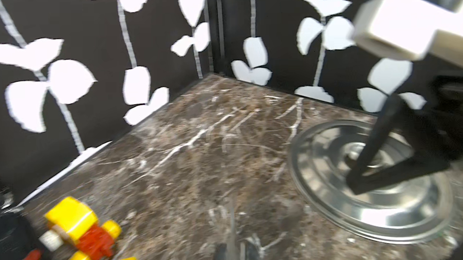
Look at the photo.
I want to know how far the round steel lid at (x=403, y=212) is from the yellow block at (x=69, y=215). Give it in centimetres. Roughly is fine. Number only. 46
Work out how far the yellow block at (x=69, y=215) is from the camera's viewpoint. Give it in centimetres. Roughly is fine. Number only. 31
